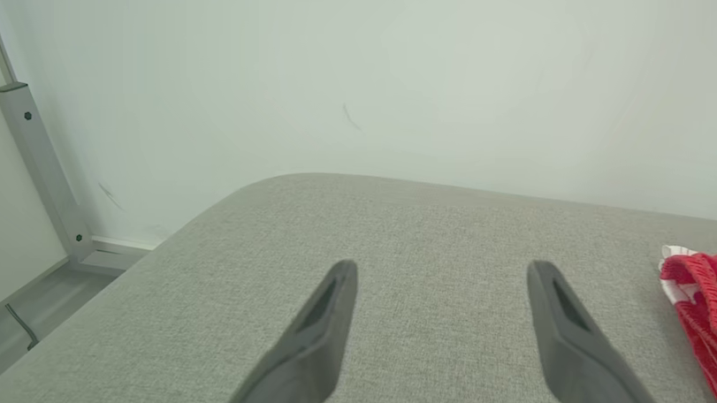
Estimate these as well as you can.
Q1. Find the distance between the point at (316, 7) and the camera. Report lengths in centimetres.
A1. 58 centimetres

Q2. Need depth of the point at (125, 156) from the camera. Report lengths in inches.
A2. 31 inches

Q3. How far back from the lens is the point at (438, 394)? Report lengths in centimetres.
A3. 22 centimetres

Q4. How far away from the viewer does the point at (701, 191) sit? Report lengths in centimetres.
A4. 51 centimetres

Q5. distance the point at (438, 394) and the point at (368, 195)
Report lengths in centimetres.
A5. 25 centimetres

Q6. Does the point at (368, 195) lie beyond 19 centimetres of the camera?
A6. yes

